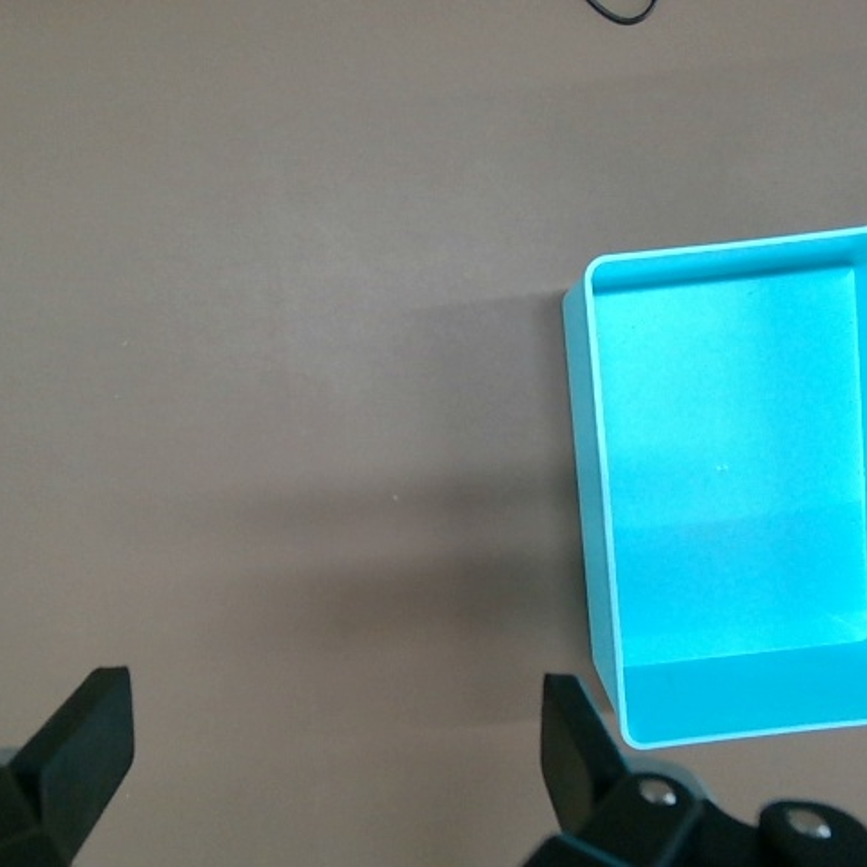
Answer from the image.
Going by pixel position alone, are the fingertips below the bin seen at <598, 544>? Yes.
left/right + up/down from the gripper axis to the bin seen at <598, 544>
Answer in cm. You'd move 15.8 centimetres right and 5.1 centimetres down.
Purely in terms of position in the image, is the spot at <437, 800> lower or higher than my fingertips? The spot at <437, 800> is lower in the image.
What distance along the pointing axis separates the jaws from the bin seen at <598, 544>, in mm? That'd be 312 millimetres.
